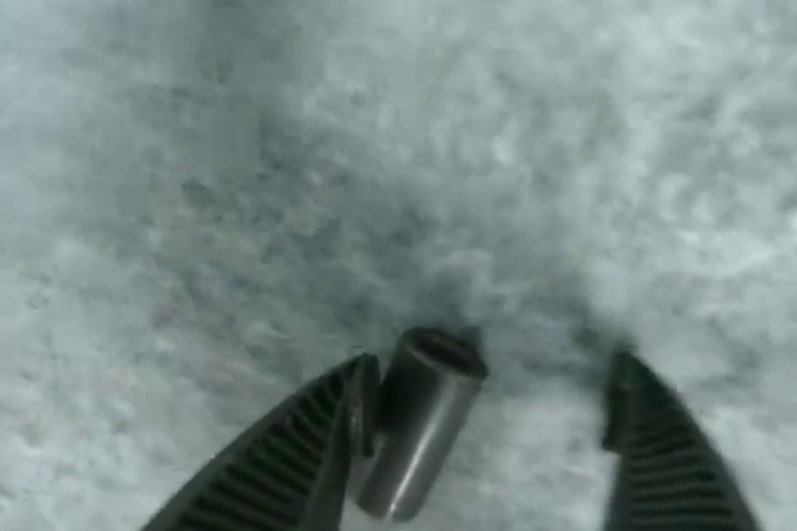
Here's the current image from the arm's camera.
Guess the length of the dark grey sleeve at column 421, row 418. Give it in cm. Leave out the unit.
3.7
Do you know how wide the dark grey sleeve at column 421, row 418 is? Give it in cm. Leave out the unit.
1.6
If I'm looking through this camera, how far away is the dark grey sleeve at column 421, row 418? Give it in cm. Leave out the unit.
11.5
